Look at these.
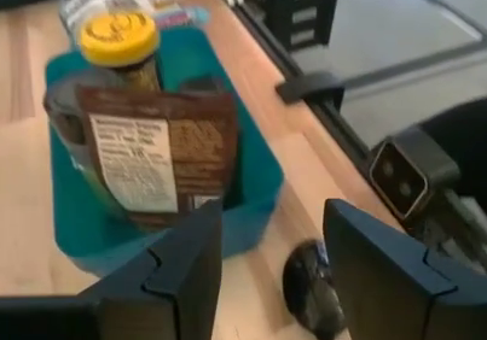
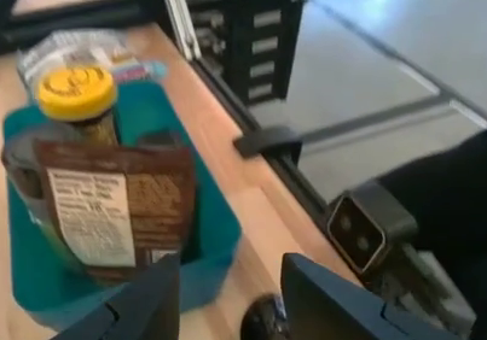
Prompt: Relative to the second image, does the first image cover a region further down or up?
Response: down

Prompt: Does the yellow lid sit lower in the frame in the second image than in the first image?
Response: yes

